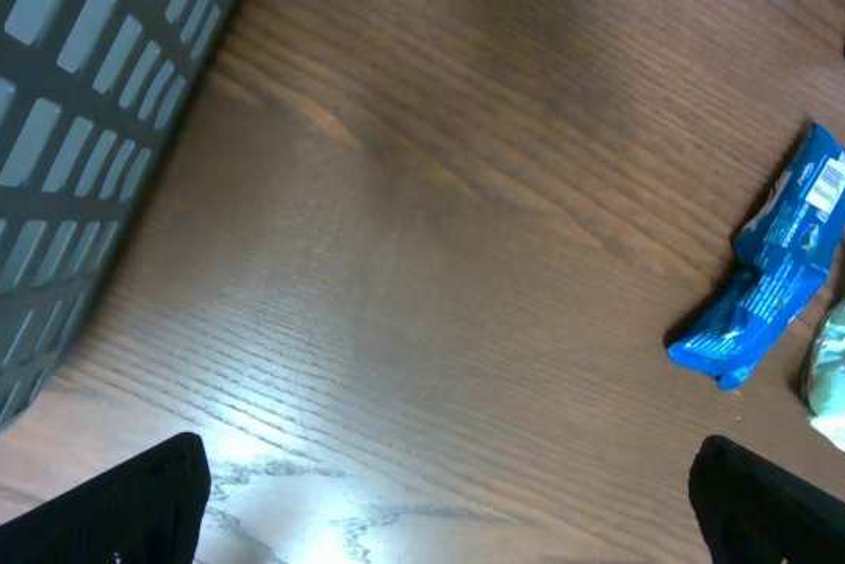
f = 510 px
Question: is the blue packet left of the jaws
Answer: No.

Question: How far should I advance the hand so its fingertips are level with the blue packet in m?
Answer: 0.209 m.

